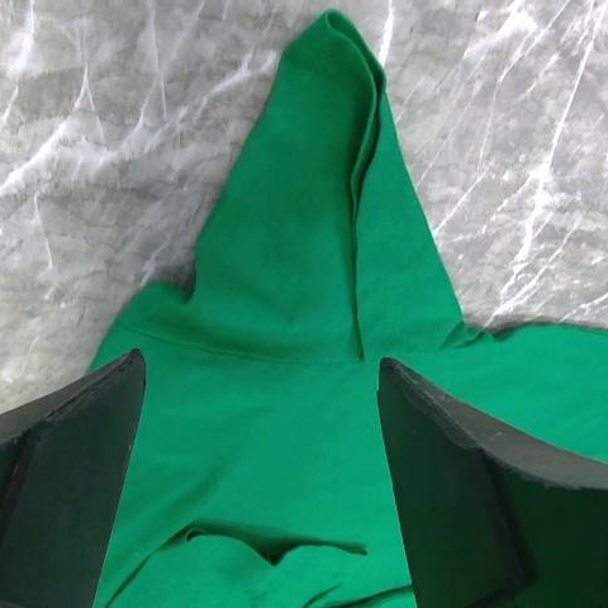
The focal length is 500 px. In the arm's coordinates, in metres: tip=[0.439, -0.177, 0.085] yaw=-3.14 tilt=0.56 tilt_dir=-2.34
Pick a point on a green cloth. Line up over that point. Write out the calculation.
Green cloth: at (257, 500)
Where the gripper would land: (201, 279)
Offset right in the picture ≈ 0.025 m
Offset up in the picture ≈ -0.148 m
Picture right, in the arm's axes = (cos(yaw), sin(yaw)) = (cos(-3.14), sin(-3.14)) = (-1.000, -0.002)
Picture up, in the arm's axes = (-sin(yaw), cos(yaw)) = (0.002, -1.000)
Move = offset right * picture right + offset up * picture up = 0.025 * (-1.000, -0.002) + (-0.148) * (0.002, -1.000) = (-0.025, 0.148) m
Goal = tip + move = (0.439, -0.177) + (-0.025, 0.148) = (0.414, -0.029) m
Distance to move = sqrt((-0.025)^2 + 0.148^2) = 0.150 m
Already lined up (within 0.02 m)? 0.150 >= 0.02, so no
